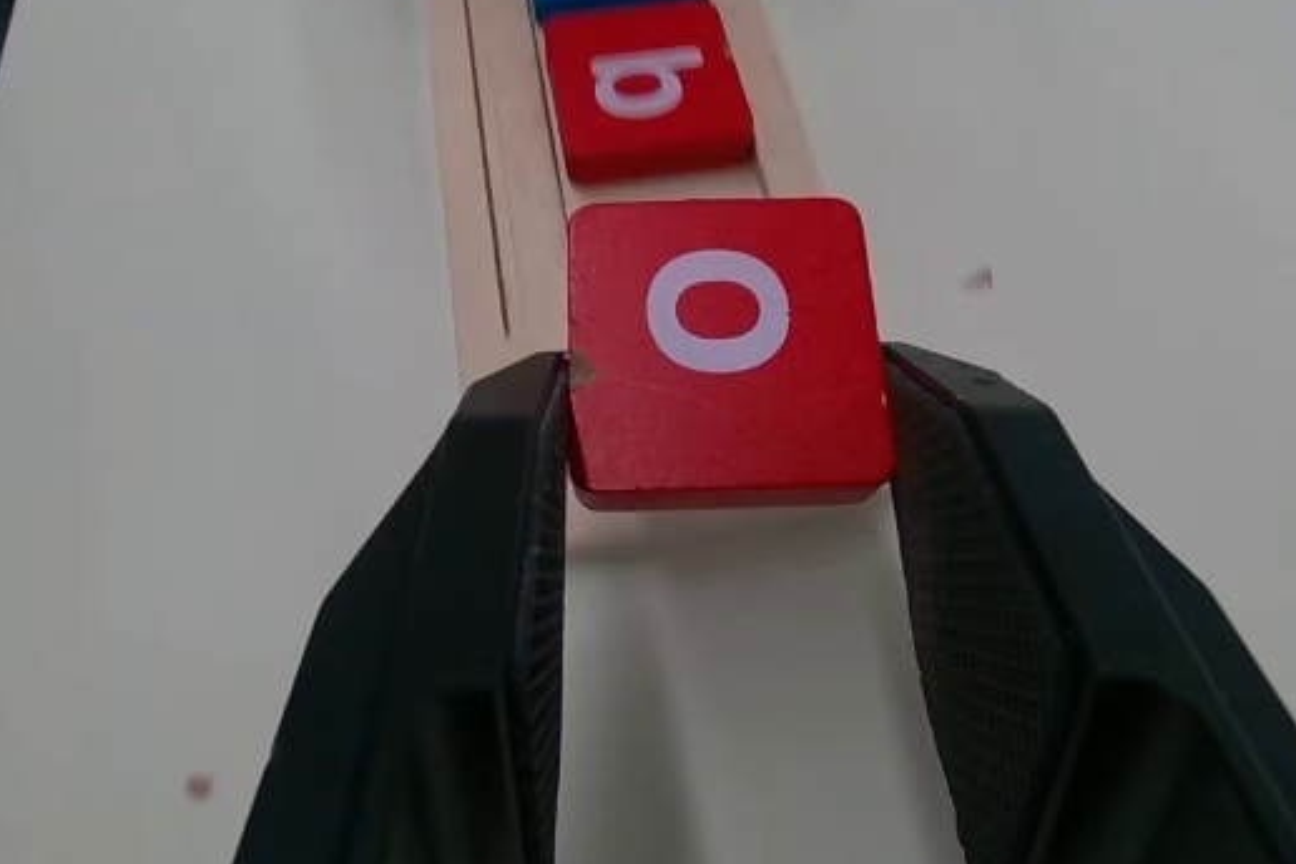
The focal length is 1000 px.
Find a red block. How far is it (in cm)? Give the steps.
Location: (727, 388)
Endpoints: (571, 357), (877, 349)
Size in pixels = sqrt((877 - 571)**2 + (357 - 349)**2) = 306 px
True size ~ 3.0 cm
Distance from the camera = focal length * true size / size in pixels = 1000 * 3.0 / 306 = 9.8 cm
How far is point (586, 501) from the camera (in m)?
0.097
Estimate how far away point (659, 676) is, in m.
0.130
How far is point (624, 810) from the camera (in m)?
0.123
